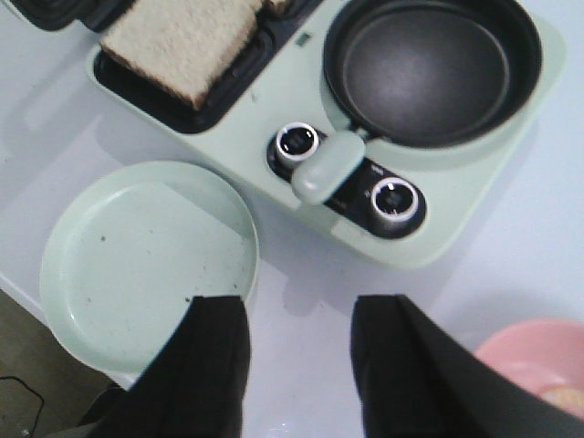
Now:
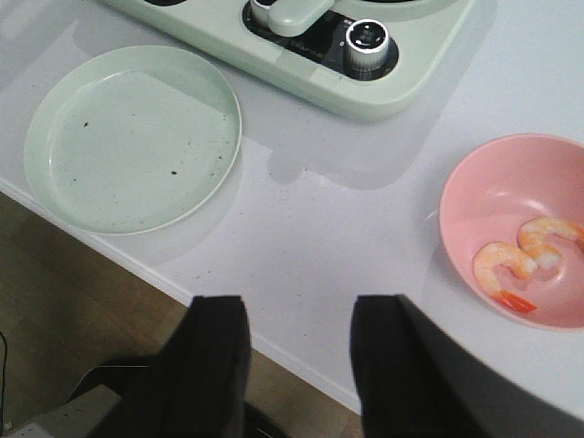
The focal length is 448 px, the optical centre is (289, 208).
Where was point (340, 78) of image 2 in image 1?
[363, 233]
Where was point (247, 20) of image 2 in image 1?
[272, 159]
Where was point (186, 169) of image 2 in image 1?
hidden
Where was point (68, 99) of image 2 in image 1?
[88, 210]
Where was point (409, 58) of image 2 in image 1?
[435, 217]
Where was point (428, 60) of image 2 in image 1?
[455, 221]
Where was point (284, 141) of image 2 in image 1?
[301, 272]
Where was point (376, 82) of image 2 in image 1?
[400, 242]
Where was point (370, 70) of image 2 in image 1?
[394, 231]
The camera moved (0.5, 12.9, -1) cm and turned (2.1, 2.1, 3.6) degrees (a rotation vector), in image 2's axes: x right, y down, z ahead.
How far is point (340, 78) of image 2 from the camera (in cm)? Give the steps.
Same point in image 1: (363, 233)
Lens distortion: small
Corrected for the turn = (363, 233) rotated by (-2.1, -2.1, -3.6) degrees = (348, 245)
Disparity in y = 245 - 78 = 167 px
Pixels from centre = 245 - 208 = 37 px
Depth = (focal length · move down - pixels from centre · move ahead) / disparity = (448 · 12.9 - 37 · (-1)) / 167 = (5779.2 - (-37)) / 167 = 5816.2 / 167 = 34.8 cm
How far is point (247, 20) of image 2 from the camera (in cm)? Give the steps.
Same point in image 1: (272, 159)
Lens distortion: small
Corrected for the turn = (272, 159) rotated by (-2.1, -2.1, -3.6) degrees = (253, 177)
Disparity in y = 177 - 20 = 157 px
Pixels from centre = 177 - 208 = -31 px
Depth = (focal length · move down - pixels from centre · move ahead) / disparity = (448 · 12.9 - (-31) · (-1)) / 157 = (5779.2 - 31) / 157 = 5748.2 / 157 = 36.6 cm
